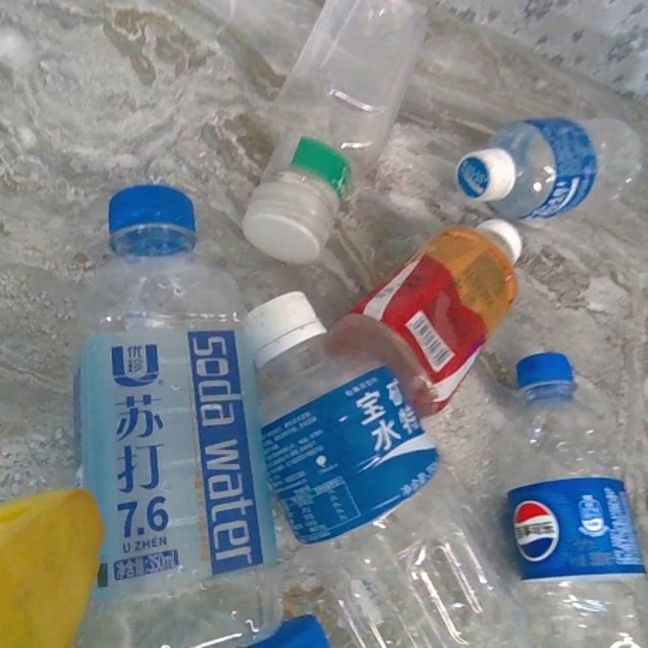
1. Which side of centre would the Pepsi bottle @ x=589, y=597 appear on in a copy of this photo wrongly mirrored left-to-right once, right or left?
left
2. Which way should the camera turn, right or left, for the white-capped bottle @ x=538, y=167 to still be visible after whatever is at the centre of the current view has left the frame?
right
3. Sorting by position in the frame with the lowest in the image listed first, which of the white-capped bottle @ x=538, y=167 or the Pepsi bottle @ x=589, y=597 comes first?
the Pepsi bottle
4. Sliding the white-capped bottle @ x=538, y=167 straight sideways out of the frame, which way is the longer trip, left or right?
left
